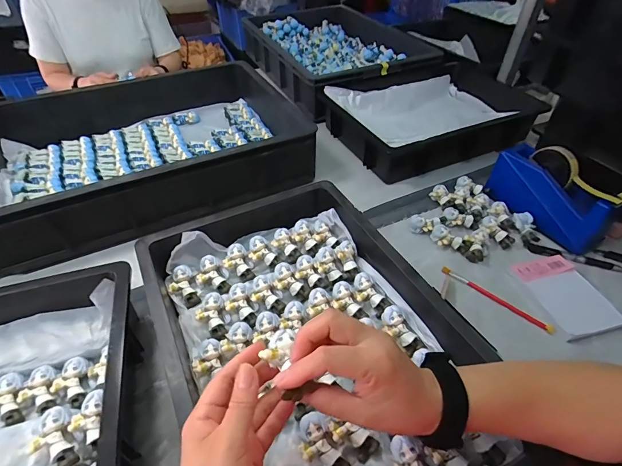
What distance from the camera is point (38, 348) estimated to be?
17.05 inches

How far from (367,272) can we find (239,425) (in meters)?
0.31

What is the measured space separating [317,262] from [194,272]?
0.586 feet

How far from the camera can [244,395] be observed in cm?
25.9

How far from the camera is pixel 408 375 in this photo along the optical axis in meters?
0.27

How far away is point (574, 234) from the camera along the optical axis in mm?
543

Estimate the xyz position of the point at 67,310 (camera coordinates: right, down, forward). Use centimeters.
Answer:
(-31.8, 10.1, 46.1)

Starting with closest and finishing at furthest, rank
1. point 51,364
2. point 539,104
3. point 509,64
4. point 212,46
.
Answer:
point 51,364 → point 539,104 → point 509,64 → point 212,46

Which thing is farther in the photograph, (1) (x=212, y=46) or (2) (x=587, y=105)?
(1) (x=212, y=46)

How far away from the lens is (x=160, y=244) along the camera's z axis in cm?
49.6

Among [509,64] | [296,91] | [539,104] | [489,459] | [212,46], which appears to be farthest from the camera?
[212,46]

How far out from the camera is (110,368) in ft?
1.17

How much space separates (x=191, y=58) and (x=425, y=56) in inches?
62.79

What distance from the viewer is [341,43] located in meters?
1.08

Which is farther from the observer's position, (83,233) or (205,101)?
(205,101)

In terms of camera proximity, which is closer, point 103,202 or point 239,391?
point 239,391

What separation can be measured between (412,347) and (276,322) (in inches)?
6.77

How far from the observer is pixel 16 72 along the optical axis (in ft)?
5.87

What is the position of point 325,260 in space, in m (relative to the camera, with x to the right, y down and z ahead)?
(0.021, 0.040, 0.517)

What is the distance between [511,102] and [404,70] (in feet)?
0.83

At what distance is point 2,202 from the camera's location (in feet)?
2.09

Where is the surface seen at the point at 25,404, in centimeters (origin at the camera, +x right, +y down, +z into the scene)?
(-32.2, 19.3, 39.8)

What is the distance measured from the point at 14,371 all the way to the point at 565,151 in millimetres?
790
